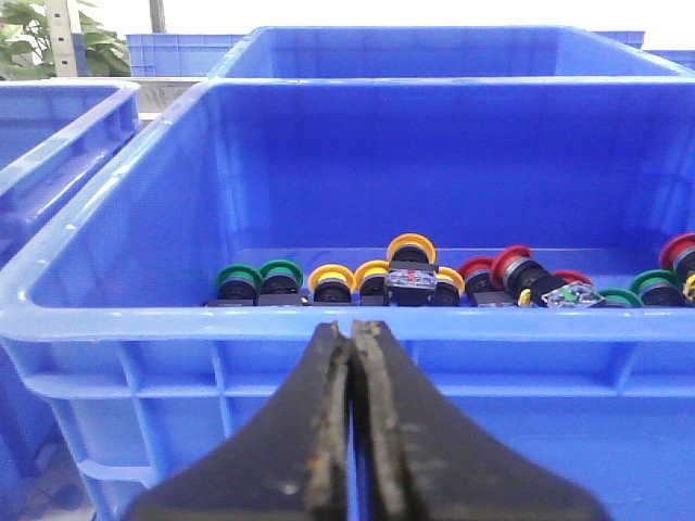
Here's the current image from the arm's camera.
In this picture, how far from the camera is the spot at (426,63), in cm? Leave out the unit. 73.7
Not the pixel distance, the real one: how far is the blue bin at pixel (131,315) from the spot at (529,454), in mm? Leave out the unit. 153
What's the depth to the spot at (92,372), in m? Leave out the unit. 0.180
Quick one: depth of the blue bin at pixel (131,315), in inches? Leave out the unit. 6.8
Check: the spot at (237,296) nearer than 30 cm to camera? No
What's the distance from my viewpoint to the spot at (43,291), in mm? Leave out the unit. 196
